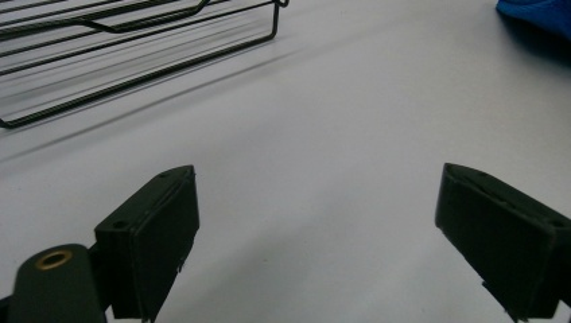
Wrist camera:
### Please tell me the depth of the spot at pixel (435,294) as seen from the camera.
Somewhere near 5.2 inches.

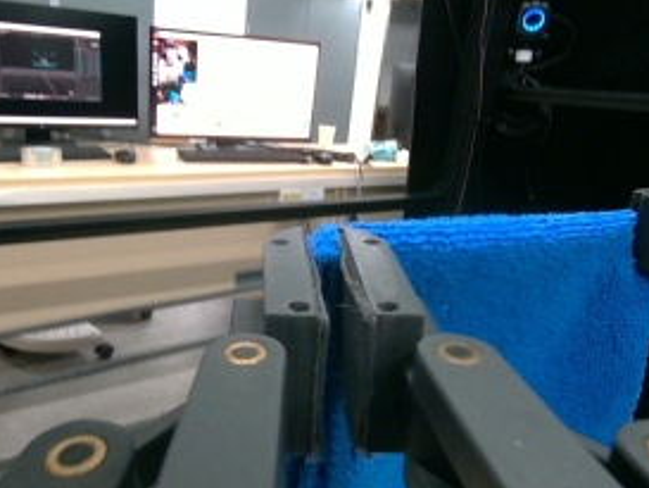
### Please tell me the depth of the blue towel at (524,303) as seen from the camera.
Somewhere near 6.1 inches.

